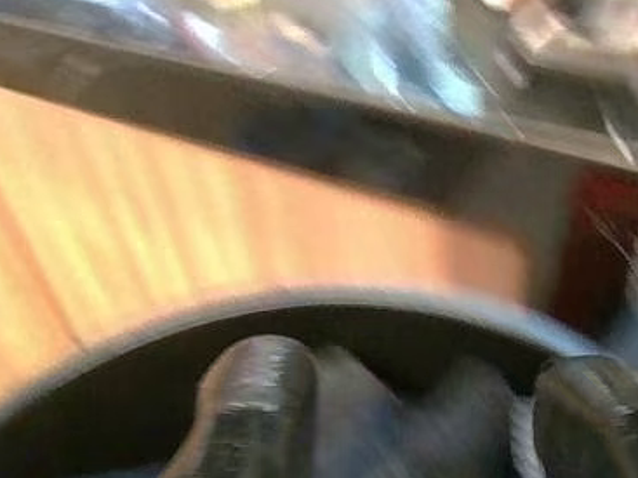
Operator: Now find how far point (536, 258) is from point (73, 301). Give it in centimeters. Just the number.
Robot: 76.0
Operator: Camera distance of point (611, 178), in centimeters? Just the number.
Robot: 44.8
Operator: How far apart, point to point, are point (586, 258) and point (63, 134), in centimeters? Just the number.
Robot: 64.3
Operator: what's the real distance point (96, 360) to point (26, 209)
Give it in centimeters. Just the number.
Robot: 79.2
